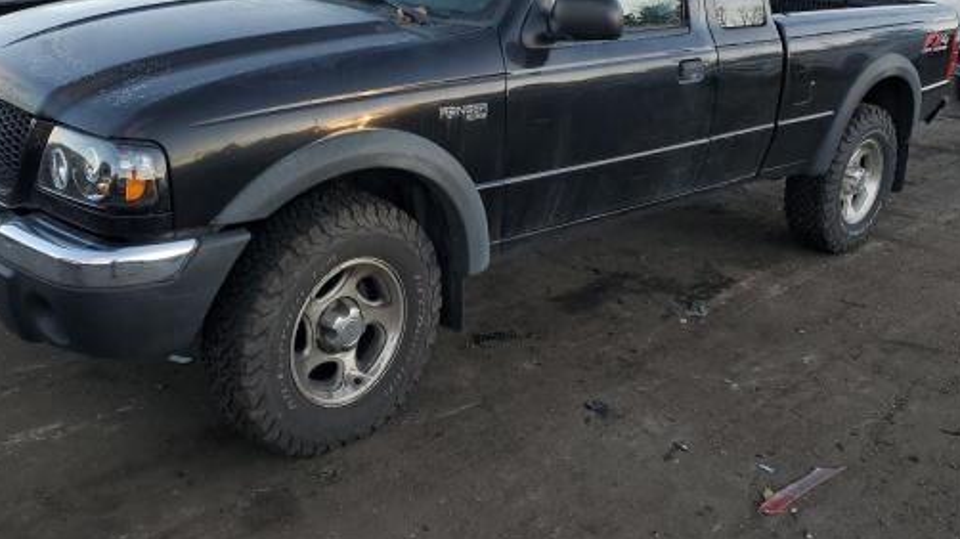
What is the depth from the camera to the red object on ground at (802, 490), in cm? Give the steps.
Edge pixels: (759, 512), (843, 467)
Physical span parallel to the image plane ≈ 30.5 cm
Span in pixels = √((843 − 759)² + (512 − 467)²) = 95 px
Focal length ≈ 990 px
Depth = focal length × physical span ÷ span in pixels = 990 × 30.5 ÷ 95 = 317.8 cm
